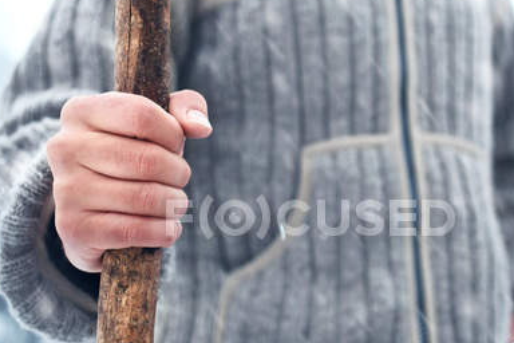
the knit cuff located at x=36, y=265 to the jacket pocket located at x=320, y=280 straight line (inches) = 8.4
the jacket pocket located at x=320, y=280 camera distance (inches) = 24.6
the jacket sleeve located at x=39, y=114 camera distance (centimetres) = 54.4
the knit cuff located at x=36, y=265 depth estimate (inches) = 19.8
